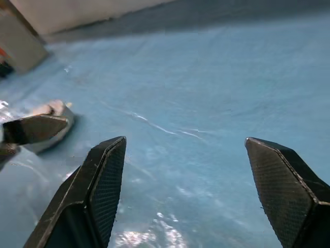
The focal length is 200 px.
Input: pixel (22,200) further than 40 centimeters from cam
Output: no
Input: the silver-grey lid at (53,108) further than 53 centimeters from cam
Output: no
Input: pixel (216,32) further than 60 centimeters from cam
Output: no
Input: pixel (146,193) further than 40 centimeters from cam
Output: no
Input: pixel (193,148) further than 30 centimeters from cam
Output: no
